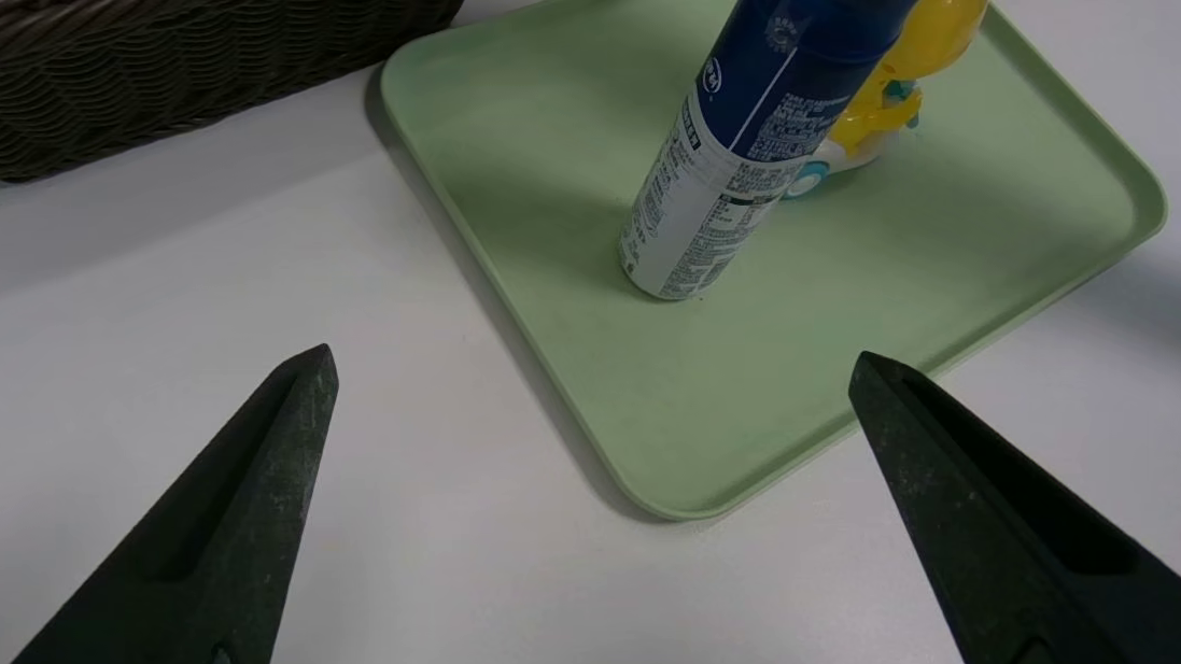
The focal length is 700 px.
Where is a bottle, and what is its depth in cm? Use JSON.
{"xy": [799, 50], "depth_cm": 19.2}
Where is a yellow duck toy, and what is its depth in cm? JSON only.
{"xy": [866, 116], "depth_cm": 32.0}
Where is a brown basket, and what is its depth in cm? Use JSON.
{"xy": [33, 84], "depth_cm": 23.7}
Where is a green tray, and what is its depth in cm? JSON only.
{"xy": [899, 265], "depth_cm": 35.4}
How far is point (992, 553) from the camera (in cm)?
8.5
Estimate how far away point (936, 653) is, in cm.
28.3
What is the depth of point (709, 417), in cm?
30.4
